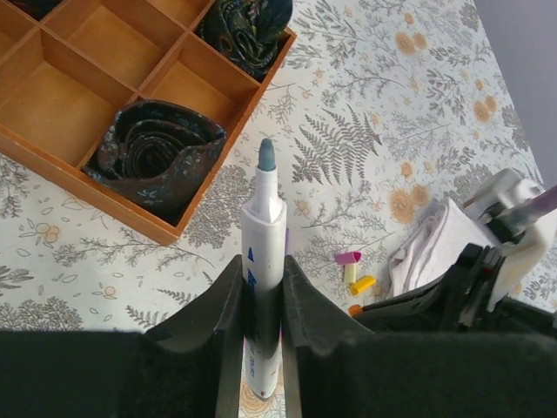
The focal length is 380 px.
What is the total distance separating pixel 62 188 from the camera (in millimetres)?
303

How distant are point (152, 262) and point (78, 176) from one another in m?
0.10

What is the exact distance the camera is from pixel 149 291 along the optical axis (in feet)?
1.04

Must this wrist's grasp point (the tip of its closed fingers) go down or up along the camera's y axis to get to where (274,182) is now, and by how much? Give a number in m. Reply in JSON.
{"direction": "up", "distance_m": 0.027}

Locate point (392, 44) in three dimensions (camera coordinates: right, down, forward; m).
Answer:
(0.170, -0.243, 0.559)

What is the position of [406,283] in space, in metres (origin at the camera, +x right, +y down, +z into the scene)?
(0.149, 0.087, 0.439)

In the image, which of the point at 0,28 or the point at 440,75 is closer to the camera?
the point at 0,28

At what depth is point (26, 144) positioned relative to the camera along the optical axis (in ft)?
0.84

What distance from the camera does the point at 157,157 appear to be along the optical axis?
0.31 m

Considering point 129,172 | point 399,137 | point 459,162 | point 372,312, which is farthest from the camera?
point 459,162

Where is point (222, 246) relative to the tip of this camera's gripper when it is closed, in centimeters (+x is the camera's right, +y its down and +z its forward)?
(-4.8, 1.5, 21.0)

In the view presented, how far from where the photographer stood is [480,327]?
0.22m

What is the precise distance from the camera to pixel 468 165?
0.58 meters

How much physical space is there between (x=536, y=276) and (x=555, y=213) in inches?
18.57

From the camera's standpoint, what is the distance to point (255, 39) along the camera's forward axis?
1.180 ft

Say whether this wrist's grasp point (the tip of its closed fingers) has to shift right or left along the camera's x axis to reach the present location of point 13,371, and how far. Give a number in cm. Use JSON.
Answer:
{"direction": "left", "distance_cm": 1.7}

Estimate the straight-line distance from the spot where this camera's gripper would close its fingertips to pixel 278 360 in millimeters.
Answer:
37

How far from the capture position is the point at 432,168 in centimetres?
53.7

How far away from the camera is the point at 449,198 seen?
1.640ft

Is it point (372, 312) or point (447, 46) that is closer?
point (372, 312)

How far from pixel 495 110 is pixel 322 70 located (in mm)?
366

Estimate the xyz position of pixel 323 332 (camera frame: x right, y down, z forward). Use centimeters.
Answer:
(0.9, 2.4, 7.4)

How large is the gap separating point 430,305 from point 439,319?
11mm

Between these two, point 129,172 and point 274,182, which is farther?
point 129,172

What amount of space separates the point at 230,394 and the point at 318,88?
434 millimetres

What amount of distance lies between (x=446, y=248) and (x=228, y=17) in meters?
0.36

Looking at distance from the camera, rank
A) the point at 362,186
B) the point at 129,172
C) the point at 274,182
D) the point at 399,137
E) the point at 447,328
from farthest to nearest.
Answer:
the point at 399,137 > the point at 362,186 > the point at 129,172 > the point at 447,328 > the point at 274,182
